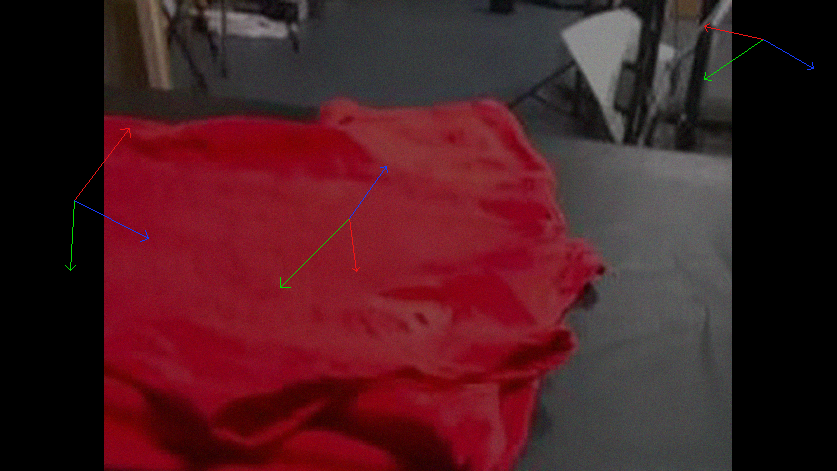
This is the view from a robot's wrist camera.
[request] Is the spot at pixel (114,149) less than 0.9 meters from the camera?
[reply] yes
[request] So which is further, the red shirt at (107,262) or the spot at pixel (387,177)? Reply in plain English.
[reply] Comparing the spot at pixel (387,177) and the red shirt at (107,262), the more distant object is the spot at pixel (387,177).
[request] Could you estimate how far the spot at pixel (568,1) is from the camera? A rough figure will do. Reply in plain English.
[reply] The spot at pixel (568,1) lies at roughly 6.1 meters from the camera.
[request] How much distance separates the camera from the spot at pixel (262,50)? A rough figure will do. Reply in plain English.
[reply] In camera coordinates, the spot at pixel (262,50) has a depth of 4.3 meters.
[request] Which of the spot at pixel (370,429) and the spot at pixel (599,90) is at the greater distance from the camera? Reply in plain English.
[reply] In terms of distance to the camera, between the spot at pixel (370,429) and the spot at pixel (599,90) the larger belongs to the spot at pixel (599,90).
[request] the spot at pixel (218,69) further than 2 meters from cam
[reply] yes
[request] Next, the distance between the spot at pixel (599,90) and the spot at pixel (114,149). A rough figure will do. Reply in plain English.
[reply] Measured in 3D, the distance from the spot at pixel (599,90) to the spot at pixel (114,149) is 2.7 meters.
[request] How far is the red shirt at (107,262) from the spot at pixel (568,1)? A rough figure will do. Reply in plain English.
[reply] The red shirt at (107,262) and the spot at pixel (568,1) sit about 6.1 meters from each other.
